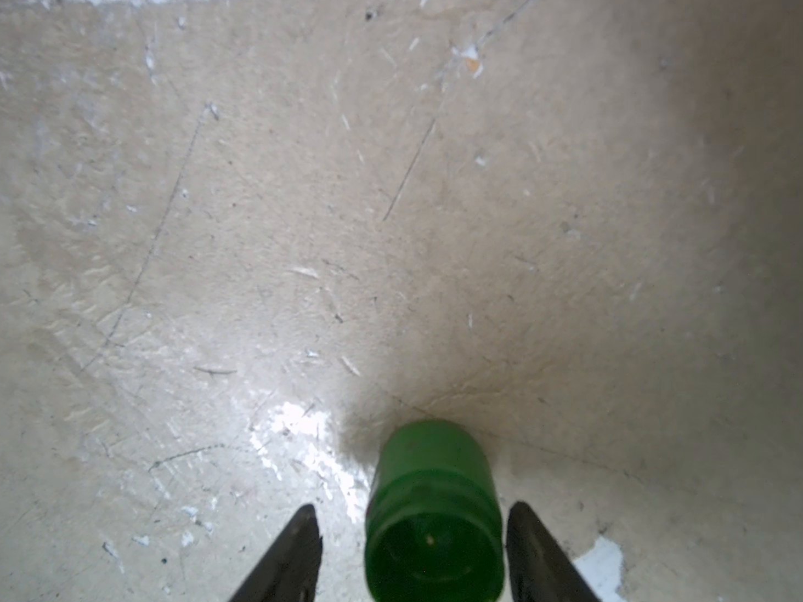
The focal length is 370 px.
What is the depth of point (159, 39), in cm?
9.1
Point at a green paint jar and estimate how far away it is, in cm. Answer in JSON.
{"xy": [425, 474], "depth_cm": 8.4}
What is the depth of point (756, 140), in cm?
9.0
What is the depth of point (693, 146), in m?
0.091
